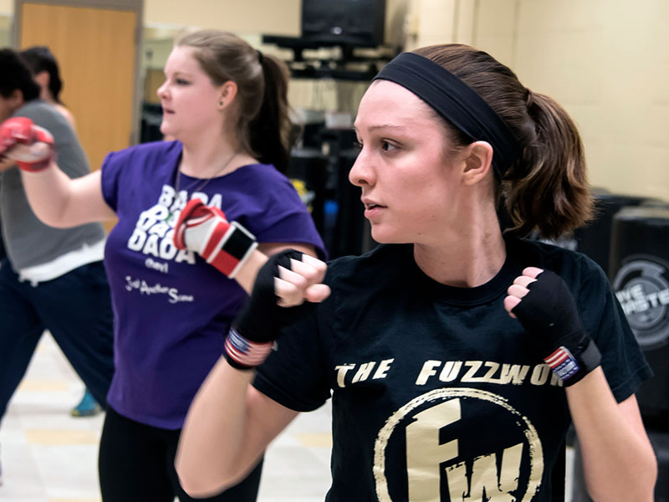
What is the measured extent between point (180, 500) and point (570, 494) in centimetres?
204

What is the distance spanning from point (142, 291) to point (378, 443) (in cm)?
103

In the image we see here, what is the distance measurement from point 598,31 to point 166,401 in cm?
386

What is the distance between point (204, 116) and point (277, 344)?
110 centimetres

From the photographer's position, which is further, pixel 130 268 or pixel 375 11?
pixel 375 11

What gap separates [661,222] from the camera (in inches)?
141

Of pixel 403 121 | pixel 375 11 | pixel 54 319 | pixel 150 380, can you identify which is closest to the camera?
pixel 403 121

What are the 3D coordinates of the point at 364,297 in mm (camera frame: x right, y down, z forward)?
(35, 56, 1235)

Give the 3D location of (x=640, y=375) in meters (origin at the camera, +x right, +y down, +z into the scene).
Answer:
(0.37, 0.15, 1.28)

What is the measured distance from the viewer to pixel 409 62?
1.21 m

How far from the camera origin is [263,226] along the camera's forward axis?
84.8 inches

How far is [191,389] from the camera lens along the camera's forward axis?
6.87ft

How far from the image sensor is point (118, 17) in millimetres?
7940

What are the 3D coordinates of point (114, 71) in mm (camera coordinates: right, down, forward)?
(-1731, -1416, 8008)

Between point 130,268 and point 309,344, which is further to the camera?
point 130,268

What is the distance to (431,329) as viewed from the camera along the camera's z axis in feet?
4.02

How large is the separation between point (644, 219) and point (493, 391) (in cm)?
259

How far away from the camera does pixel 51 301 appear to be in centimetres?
336

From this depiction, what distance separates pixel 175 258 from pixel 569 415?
3.42ft

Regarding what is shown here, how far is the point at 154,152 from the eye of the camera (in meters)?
2.30

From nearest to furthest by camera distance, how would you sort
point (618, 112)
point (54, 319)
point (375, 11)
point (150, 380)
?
point (150, 380)
point (54, 319)
point (618, 112)
point (375, 11)

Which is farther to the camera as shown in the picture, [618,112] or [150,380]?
[618,112]

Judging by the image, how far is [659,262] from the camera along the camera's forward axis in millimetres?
3607
